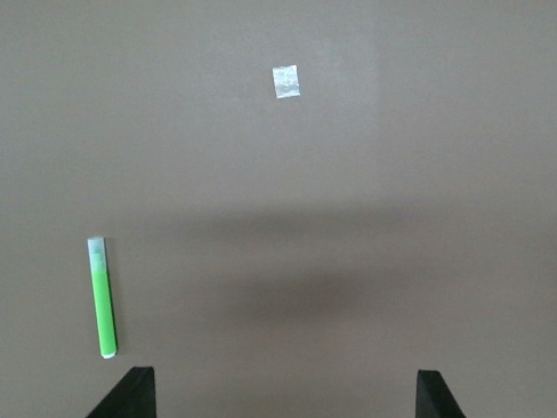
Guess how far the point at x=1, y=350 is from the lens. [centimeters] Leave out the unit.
50.4

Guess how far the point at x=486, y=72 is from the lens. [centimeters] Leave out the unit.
42.4

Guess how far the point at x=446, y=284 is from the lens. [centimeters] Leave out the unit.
46.2

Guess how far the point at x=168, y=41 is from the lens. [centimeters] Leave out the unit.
44.0

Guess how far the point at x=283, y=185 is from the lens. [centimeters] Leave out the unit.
45.6

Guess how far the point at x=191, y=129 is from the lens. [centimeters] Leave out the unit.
45.3

